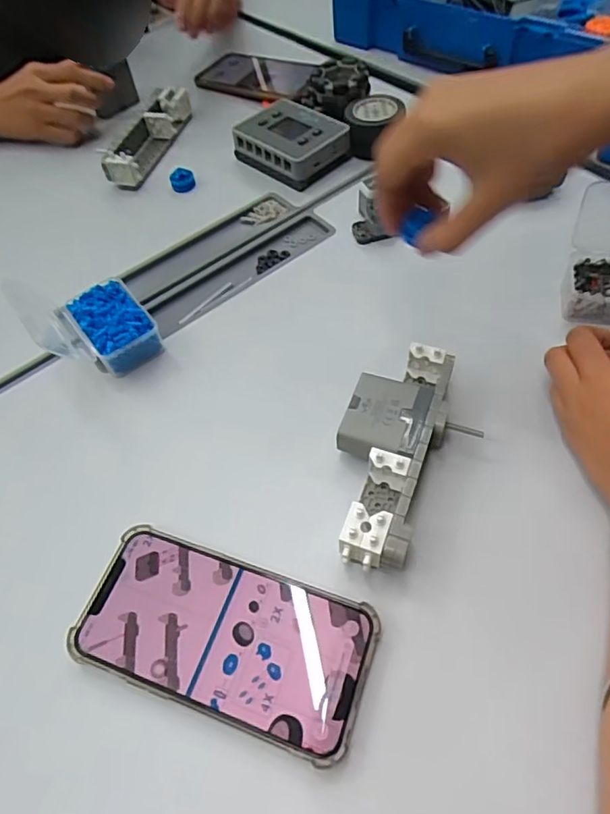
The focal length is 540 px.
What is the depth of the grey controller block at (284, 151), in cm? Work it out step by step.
Edge pixels: (245, 119), (338, 166)
Actual size parallel to the image plane ~ 10.6 cm
Apparent size = sqrt((338 - 245)**2 + (166 - 119)**2) = 104 px
Depth = focal length * actual size / apparent size = 540 * 10.6 / 104 = 55.0 cm
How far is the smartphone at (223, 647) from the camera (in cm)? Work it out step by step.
Edge pixels: (97, 584), (361, 699)
Actual size parallel to the image plane ~ 16.4 cm
Apparent size = sqrt((361 - 97)**2 + (699 - 584)**2) = 288 px
Depth = focal length * actual size / apparent size = 540 * 16.4 / 288 = 30.8 cm
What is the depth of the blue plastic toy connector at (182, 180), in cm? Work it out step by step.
Edge pixels: (169, 180), (195, 180)
Actual size parallel to the image plane ~ 2.7 cm
Apparent size = 195 - 169 = 26 px
Depth = focal length * actual size / apparent size = 540 * 2.7 / 26 = 56.1 cm
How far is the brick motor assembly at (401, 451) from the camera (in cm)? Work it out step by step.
Edge pixels: (454, 357), (339, 548)
Actual size parallel to the image plane ~ 14.4 cm
Apparent size = sqrt((454 - 339)**2 + (548 - 357)**2) = 223 px
Depth = focal length * actual size / apparent size = 540 * 14.4 / 223 = 34.9 cm
